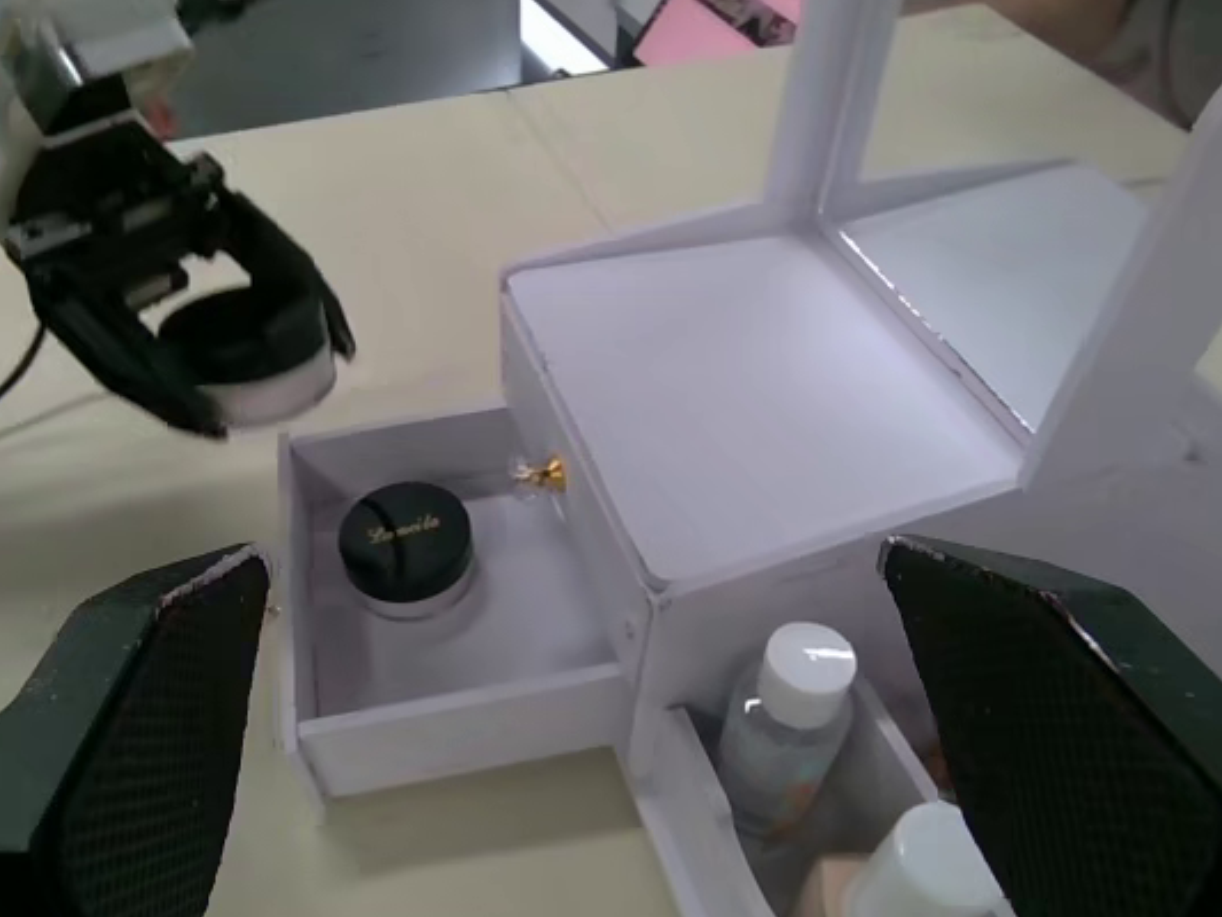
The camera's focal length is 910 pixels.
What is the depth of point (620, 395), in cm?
31.5
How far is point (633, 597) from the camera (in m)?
0.271
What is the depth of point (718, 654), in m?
0.272
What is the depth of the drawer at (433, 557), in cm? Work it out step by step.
Actual size ≈ 14.1 cm
Edges: (413, 424), (466, 770)
Size in the image = √((466 − 413)² + (770 − 424)²) = 350 px
Distance from the camera = focal length × actual size ÷ size in the image = 910 × 14.1 ÷ 350 = 36.7 cm
